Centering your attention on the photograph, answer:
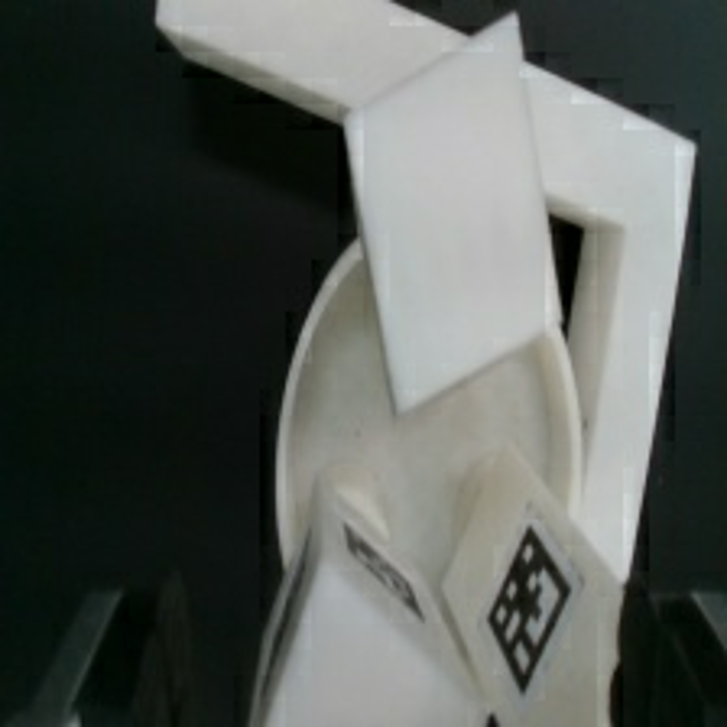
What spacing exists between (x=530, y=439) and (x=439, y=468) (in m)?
0.034

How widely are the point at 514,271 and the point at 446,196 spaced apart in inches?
0.63

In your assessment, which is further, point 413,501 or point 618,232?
point 413,501

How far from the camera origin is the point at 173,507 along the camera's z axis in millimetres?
194

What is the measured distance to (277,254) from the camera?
0.190 meters

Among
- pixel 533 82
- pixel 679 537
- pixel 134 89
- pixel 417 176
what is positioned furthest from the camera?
pixel 679 537

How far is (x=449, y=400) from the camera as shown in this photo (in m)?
0.189

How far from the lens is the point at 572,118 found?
0.163 metres

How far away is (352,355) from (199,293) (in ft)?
0.190

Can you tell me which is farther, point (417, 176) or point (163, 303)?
point (163, 303)

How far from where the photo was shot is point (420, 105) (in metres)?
0.100

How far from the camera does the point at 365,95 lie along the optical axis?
15.9cm

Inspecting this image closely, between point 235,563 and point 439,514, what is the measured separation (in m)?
0.079

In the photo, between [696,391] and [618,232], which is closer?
[618,232]

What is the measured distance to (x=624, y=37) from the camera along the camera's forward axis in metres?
0.191

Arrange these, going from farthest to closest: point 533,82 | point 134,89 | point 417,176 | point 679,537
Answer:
point 679,537 → point 134,89 → point 533,82 → point 417,176

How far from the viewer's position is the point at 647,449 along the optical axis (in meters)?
0.172

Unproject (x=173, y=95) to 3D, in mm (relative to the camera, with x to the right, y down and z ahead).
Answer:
(-70, -53, 184)

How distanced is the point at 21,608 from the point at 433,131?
7.44 inches

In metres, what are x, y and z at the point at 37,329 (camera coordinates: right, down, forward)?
(-0.120, -0.006, 0.187)

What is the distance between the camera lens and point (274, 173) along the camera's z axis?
0.617 ft

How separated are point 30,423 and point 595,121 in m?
0.206

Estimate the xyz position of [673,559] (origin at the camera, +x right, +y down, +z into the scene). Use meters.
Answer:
(0.122, 0.046, 0.206)
